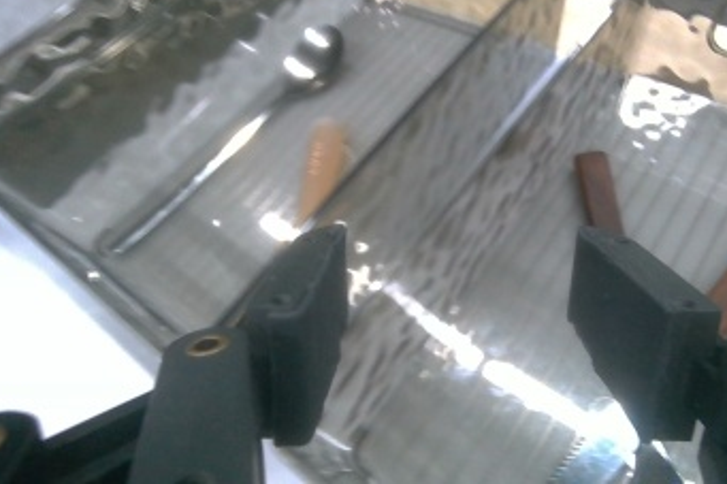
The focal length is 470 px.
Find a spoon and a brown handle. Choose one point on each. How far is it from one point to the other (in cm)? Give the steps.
Spoon: at (312, 62), depth ~ 28.0 cm
Brown handle: at (329, 154), depth ~ 24.2 cm
Gap across the image ~ 6.4 cm
Depth gap = 28.0 - 24.2 = 3.8 cm
Distance = sqrt(gap across the image**2 + depth gap**2) = sqrt(6.4**2 + 3.8**2) = 7.4 cm
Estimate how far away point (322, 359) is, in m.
0.079
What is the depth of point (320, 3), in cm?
31.9
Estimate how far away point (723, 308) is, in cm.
19.3
